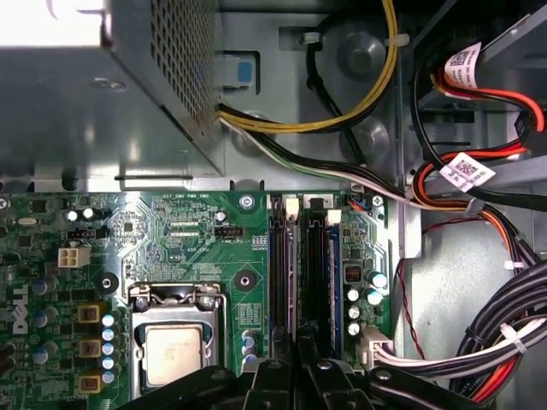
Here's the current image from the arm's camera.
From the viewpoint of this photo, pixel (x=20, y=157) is thirteen centimetres away.
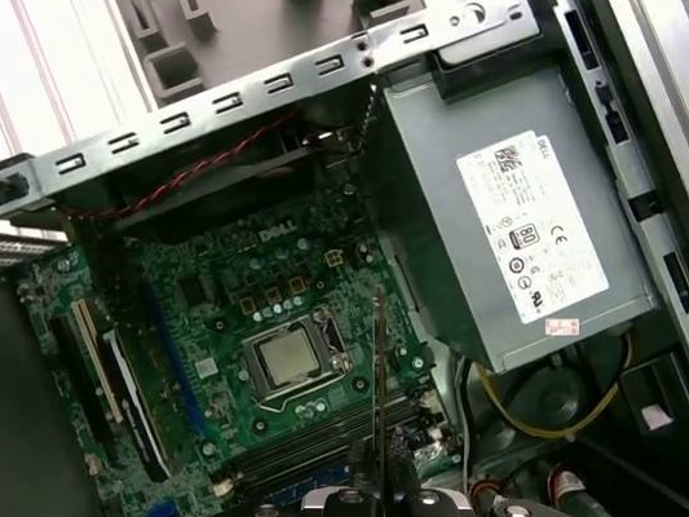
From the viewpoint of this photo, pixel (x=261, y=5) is thirty-seven centimetres away.
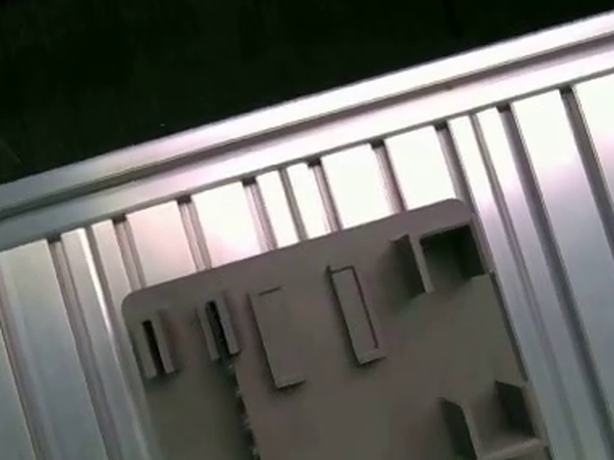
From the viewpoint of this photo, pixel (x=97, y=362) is thirty-six centimetres away.
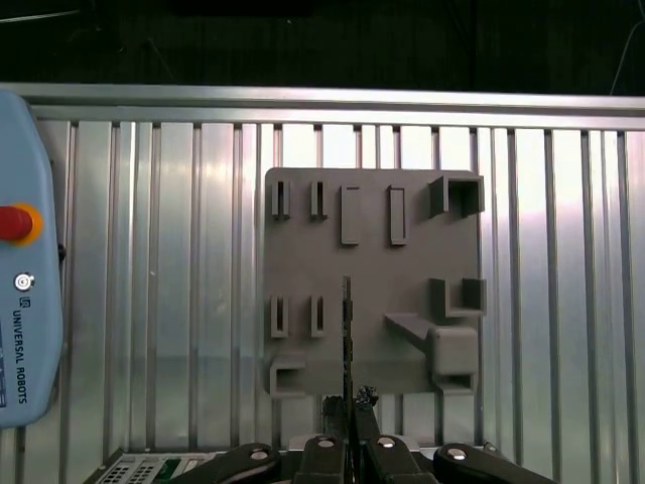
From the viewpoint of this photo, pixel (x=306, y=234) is thirty-eight centimetres away.
